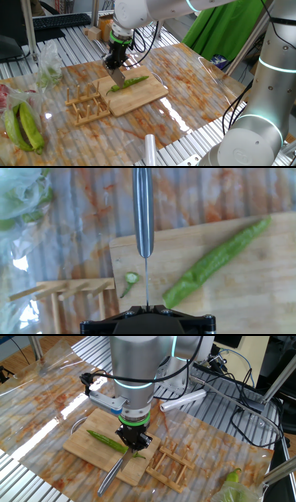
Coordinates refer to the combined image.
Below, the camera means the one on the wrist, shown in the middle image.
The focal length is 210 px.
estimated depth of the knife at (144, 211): 15.5 cm
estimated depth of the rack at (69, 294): 33.3 cm
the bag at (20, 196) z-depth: 35.9 cm
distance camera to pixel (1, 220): 38.1 cm
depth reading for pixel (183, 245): 37.9 cm
